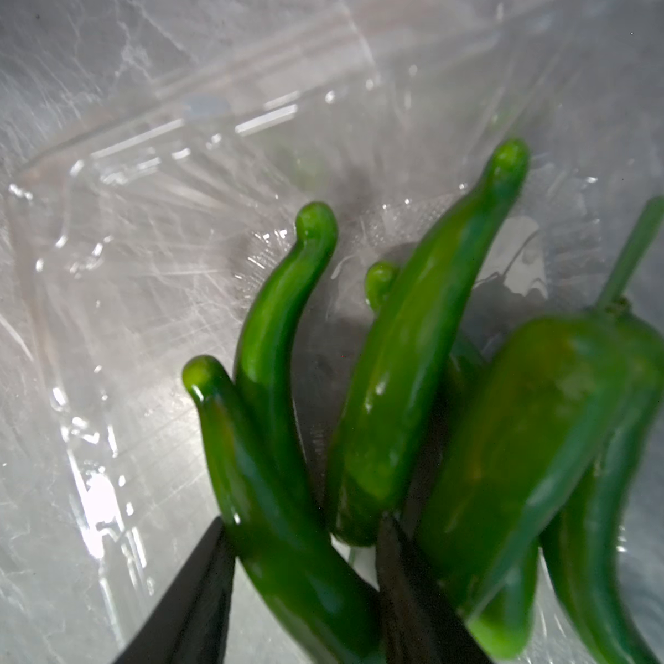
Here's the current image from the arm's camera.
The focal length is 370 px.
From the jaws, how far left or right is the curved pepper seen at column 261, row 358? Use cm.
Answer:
Left: 1.2 cm.
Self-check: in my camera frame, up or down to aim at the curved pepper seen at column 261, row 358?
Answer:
Up.
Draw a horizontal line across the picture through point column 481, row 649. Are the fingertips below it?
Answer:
No.
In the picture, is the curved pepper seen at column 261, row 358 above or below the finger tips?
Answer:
Above.
